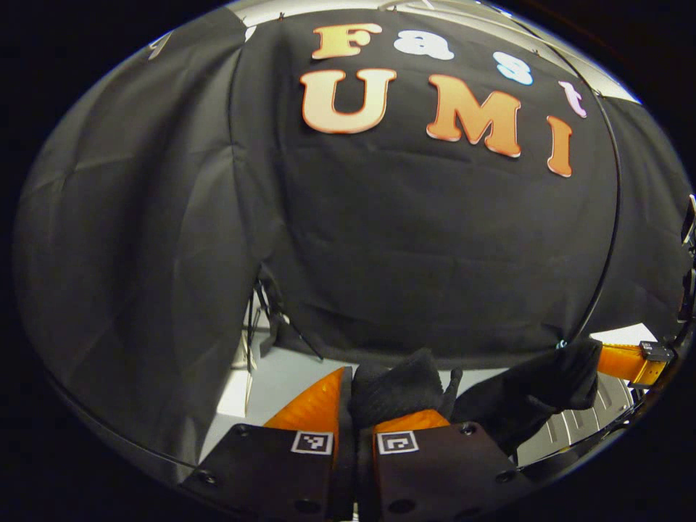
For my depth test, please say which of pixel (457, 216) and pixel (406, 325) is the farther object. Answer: pixel (406, 325)
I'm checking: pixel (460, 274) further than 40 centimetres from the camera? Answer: Yes.
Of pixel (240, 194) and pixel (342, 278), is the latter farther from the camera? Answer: Yes.
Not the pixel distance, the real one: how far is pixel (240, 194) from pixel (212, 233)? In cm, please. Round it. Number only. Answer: 20
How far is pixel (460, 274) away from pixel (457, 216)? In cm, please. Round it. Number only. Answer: 26
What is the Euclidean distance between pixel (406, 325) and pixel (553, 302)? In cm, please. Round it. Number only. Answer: 79
